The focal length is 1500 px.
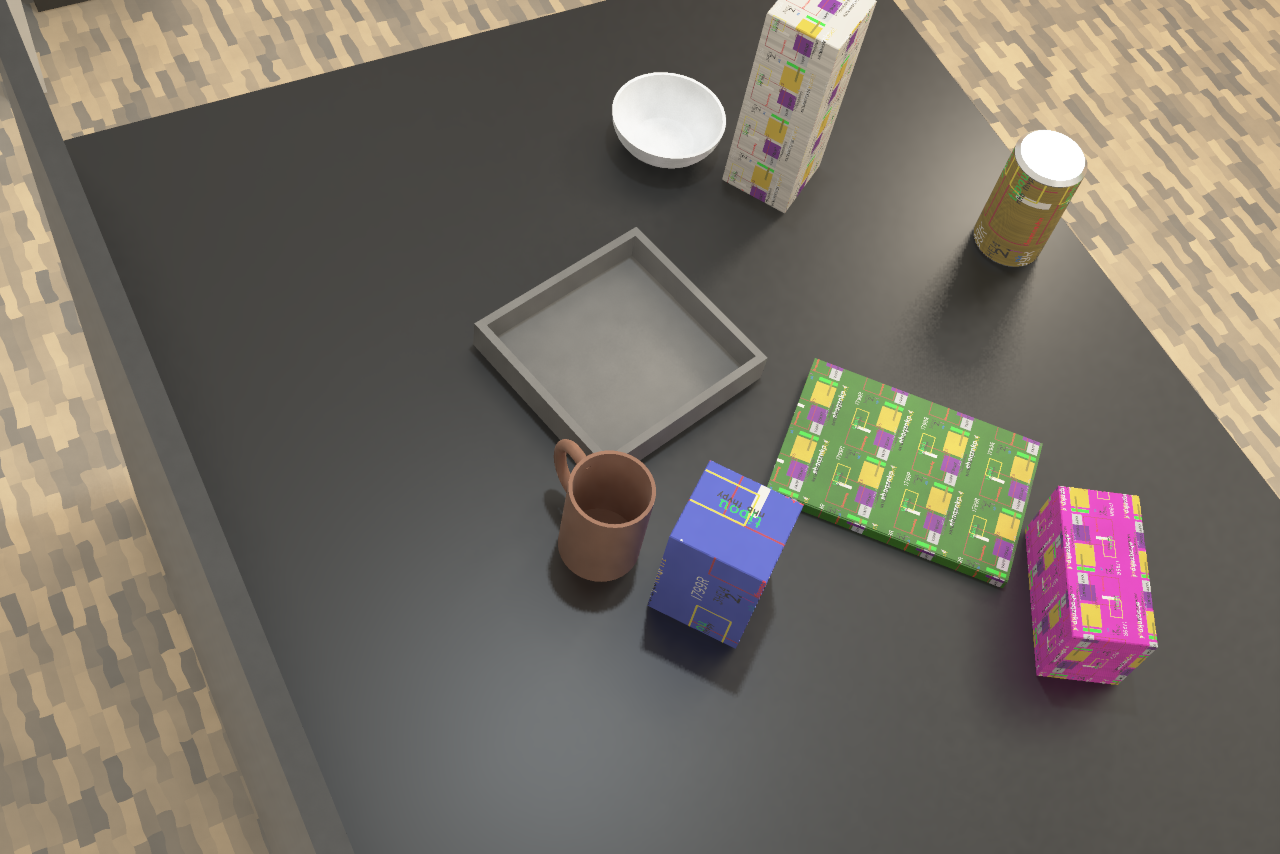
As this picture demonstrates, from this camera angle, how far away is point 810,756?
3.690ft

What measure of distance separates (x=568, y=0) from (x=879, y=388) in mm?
1391

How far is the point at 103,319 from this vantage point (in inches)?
41.37

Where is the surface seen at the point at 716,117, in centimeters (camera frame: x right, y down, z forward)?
(7.2, -29.2, 141.4)

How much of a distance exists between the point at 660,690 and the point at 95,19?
167.4 centimetres

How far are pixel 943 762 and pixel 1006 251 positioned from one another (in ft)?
1.623

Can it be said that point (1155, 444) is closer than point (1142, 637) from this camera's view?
No

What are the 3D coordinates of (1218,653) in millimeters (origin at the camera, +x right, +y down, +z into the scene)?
(470, 184, 1216)

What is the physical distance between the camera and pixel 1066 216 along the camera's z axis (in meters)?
2.364

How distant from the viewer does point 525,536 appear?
118.9 cm

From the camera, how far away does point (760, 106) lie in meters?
1.315

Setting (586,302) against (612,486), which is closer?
(612,486)

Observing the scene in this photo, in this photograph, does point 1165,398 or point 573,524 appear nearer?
point 573,524

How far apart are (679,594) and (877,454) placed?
0.772 feet

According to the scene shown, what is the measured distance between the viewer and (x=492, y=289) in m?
1.310

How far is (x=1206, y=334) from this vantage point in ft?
7.466

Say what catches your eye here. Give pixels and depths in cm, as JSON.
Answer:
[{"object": "box", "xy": [722, 553], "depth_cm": 106.9}]

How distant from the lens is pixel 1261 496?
130.3 cm
